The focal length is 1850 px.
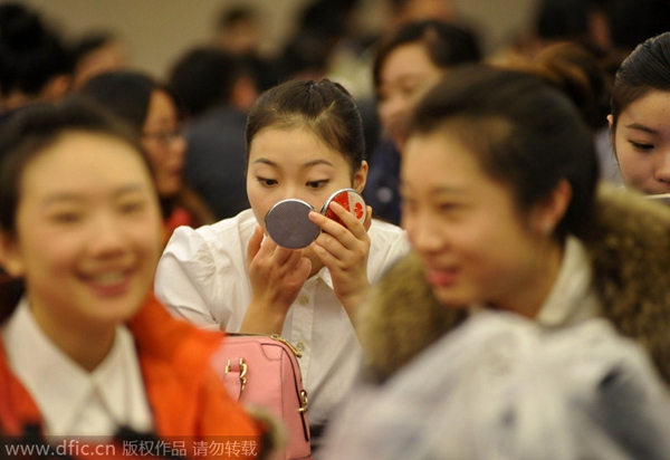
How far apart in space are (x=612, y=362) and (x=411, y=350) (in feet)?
1.85

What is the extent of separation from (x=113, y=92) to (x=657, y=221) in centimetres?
355

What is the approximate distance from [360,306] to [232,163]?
428 cm

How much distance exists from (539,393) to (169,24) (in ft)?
48.8

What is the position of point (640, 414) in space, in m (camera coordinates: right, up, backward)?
(0.47, -0.28, -2.83)

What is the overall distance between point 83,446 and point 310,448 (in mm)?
1481

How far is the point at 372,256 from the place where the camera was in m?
4.81

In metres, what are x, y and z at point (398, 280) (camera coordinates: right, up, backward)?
(0.12, -0.10, -3.51)

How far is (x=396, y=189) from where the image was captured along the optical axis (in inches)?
281

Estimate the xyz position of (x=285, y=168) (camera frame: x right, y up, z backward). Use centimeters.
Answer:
(-12, 15, -446)

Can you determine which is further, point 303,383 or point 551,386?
point 303,383

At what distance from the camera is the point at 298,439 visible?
13.2 ft

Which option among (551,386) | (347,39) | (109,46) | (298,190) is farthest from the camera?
(347,39)

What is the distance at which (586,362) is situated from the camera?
2.82 metres

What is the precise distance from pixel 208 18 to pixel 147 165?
14.2 m

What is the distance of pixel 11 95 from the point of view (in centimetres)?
848

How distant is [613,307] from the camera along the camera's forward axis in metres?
3.12

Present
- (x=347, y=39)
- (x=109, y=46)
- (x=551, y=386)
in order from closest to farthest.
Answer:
(x=551, y=386), (x=109, y=46), (x=347, y=39)

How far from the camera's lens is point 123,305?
298cm

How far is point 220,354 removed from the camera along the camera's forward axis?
4047 millimetres

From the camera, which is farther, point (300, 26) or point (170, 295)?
point (300, 26)

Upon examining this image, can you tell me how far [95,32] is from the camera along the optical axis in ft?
43.7

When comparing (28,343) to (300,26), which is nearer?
(28,343)
